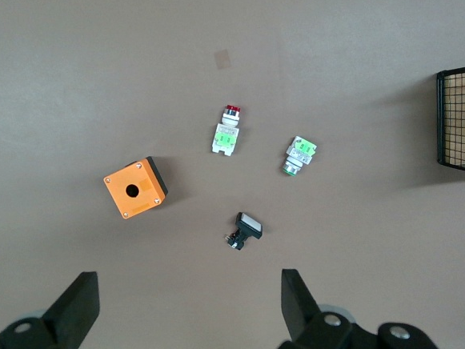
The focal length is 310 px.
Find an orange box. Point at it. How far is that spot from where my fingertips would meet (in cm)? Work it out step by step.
Where the fingertips would meet: at (191, 277), depth ≈ 16.4 cm
Orange box: at (137, 188), depth ≈ 51.9 cm
Ahead = object depth - fingertip depth = 51.9 - 16.4 = 35.5 cm
Right of the fingertips ≈ -11.4 cm
Down from the fingertips ≈ -1.5 cm
Total distance = √(ahead² + right² + down²) = √(35.5² + (-11.4)² + (-1.5)²) = 37.3 cm
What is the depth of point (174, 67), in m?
0.53
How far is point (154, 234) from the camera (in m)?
0.58
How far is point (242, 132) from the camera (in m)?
0.54
